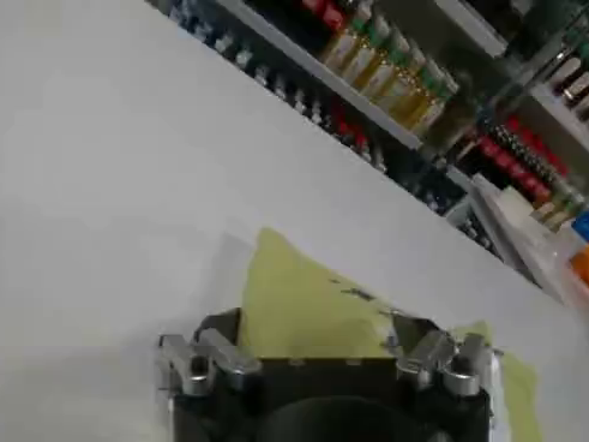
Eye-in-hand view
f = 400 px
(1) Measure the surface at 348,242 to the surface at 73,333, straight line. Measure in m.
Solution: 0.232
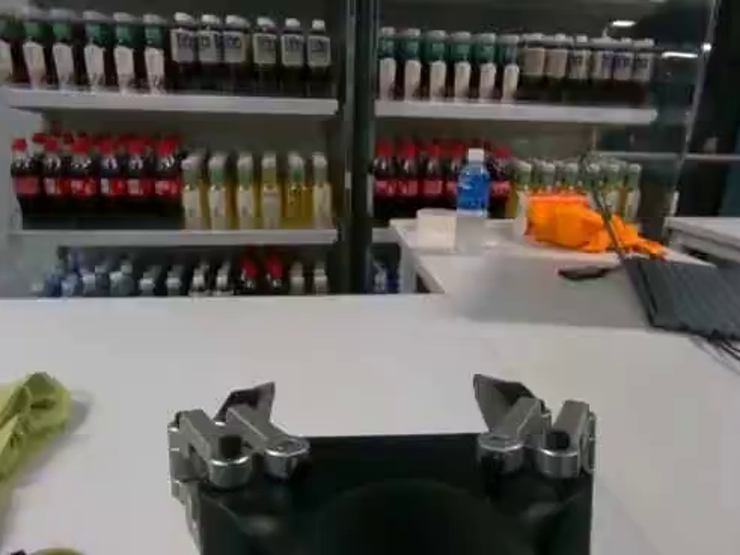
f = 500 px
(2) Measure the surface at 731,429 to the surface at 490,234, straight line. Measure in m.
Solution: 0.779
